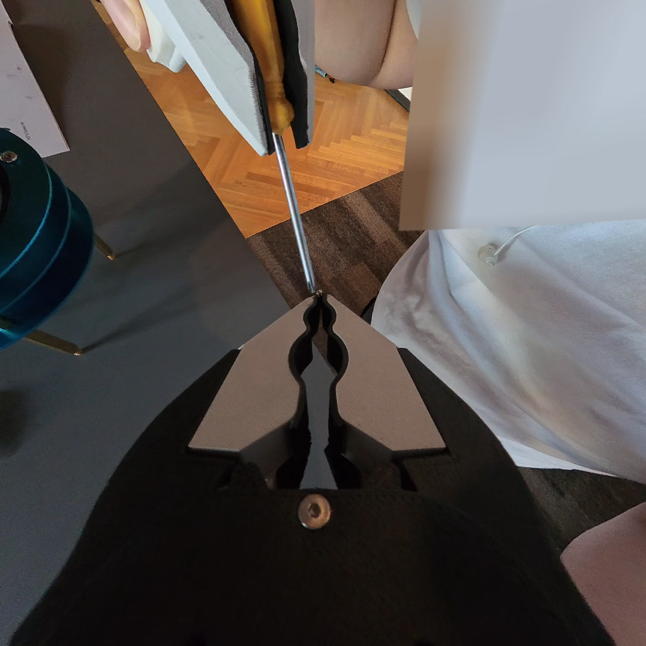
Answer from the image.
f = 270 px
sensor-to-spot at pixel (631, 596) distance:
5.9 inches
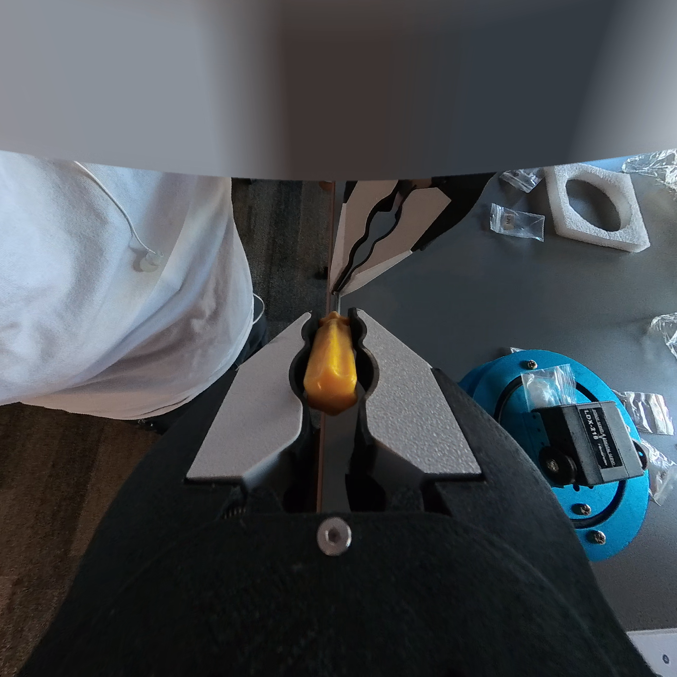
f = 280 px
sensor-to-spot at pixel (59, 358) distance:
8.1 inches
